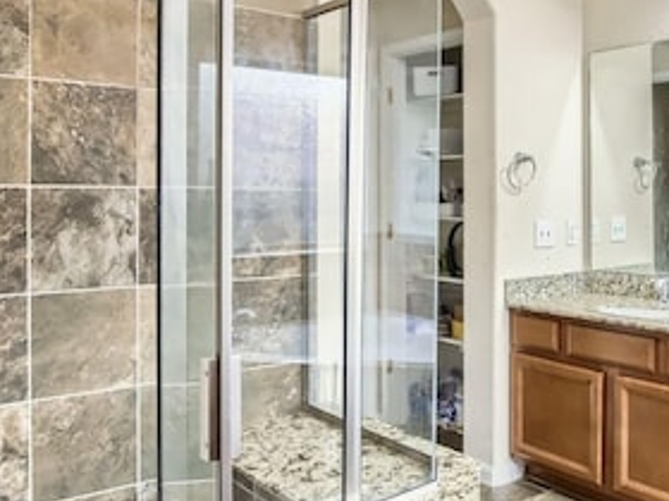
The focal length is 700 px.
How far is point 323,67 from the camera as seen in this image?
6.40ft

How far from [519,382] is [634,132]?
52.3 inches

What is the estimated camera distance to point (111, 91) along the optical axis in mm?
2289

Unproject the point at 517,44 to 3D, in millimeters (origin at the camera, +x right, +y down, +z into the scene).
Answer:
(870, -981, 3181)

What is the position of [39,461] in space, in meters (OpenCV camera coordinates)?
(-0.88, 0.63, 2.26)

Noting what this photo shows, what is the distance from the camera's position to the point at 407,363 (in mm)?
2158

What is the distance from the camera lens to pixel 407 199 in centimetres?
216

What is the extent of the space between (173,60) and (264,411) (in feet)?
3.30

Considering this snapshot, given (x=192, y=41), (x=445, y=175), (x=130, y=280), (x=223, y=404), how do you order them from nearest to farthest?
1. (x=223, y=404)
2. (x=192, y=41)
3. (x=130, y=280)
4. (x=445, y=175)

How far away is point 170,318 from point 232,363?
652mm

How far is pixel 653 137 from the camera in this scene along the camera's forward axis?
3190 mm

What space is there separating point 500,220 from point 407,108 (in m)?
1.20

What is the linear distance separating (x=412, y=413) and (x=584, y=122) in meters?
2.04

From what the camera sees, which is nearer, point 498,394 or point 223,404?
point 223,404

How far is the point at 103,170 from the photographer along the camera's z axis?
2.30 m

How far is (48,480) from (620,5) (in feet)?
10.2

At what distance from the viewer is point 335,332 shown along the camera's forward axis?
196 cm

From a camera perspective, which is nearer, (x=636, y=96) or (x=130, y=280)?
(x=130, y=280)

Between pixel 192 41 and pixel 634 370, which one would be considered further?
pixel 634 370

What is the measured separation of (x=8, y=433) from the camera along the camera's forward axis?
221 centimetres

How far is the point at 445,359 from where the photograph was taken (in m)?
3.72

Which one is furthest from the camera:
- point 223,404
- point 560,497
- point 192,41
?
point 560,497

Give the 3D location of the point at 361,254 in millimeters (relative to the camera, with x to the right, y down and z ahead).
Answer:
(79, 5, 1868)
